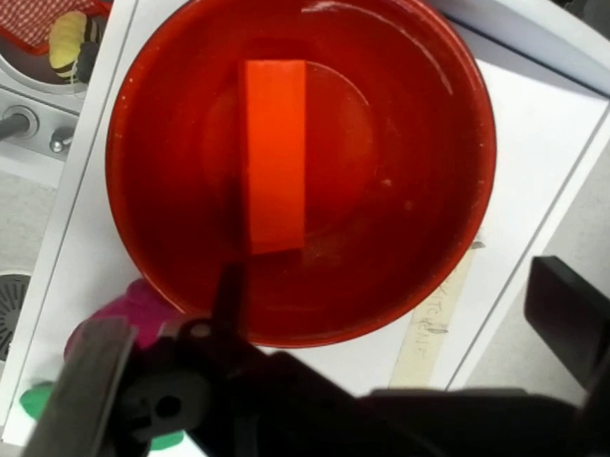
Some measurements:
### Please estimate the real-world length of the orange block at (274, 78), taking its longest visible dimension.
90mm

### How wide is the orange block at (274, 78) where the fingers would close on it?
29mm

